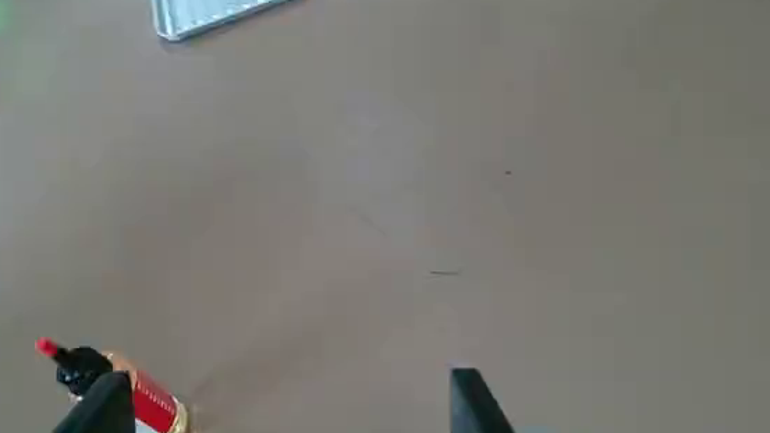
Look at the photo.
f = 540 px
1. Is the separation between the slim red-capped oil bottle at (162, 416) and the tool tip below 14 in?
Yes.
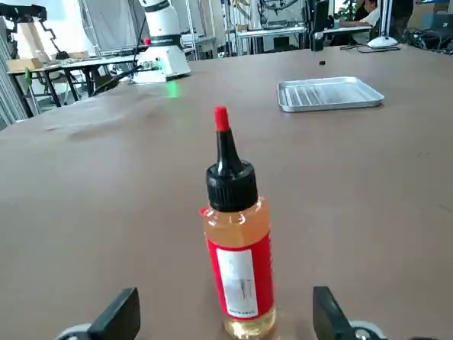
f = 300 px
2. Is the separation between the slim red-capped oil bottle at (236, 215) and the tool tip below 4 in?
Yes.
